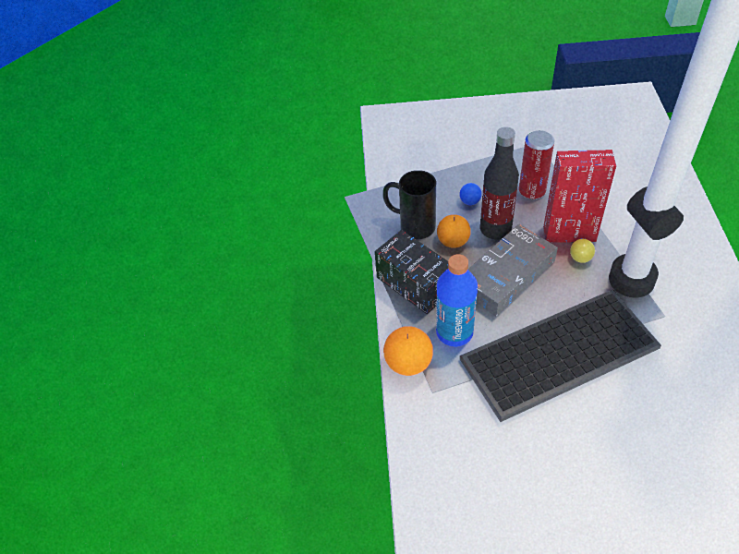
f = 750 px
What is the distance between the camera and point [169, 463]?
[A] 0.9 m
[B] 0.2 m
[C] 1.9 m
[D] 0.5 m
C
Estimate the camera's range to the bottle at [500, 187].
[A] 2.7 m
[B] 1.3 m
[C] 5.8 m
B
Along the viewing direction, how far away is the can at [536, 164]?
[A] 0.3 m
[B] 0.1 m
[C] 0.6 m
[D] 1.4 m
D
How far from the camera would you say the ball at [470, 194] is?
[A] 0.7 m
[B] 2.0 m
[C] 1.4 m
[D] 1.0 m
C
